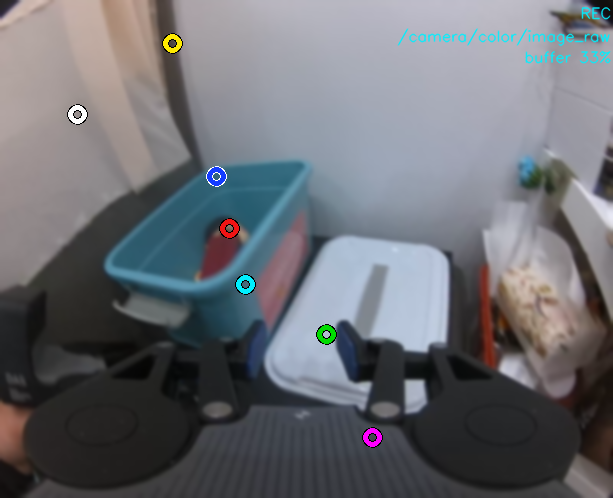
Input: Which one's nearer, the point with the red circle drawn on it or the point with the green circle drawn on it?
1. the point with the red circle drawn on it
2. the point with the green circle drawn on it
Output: 2
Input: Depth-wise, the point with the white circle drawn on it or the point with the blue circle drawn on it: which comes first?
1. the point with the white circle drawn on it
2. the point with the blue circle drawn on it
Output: 1
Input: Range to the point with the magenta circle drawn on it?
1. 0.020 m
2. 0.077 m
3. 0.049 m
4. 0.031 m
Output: 3
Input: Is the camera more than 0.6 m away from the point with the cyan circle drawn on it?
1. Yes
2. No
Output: 2
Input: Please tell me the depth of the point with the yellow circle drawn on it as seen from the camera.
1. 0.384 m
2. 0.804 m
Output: 1
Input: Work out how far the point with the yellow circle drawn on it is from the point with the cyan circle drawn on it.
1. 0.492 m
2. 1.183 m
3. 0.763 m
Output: 1
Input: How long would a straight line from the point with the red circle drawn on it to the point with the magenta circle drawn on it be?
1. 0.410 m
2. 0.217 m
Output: 1
